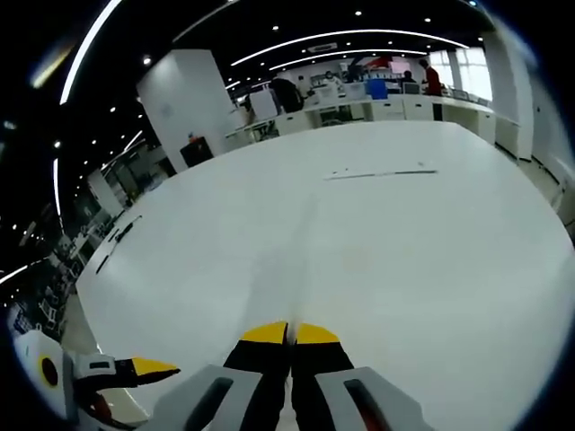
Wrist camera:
Prompt: Checking: how far is the long thin white strip seen at (382, 173) from my camera right now? [cm] Just the number.
Response: 39.4

Prompt: How far from the camera would you say point (322, 153) is? [cm] Just the number.
Response: 58.1

Prompt: The worktop seen at (431, 234) vs point (398, 219): is the first one farther from the camera? Answer yes or no.
Response: no

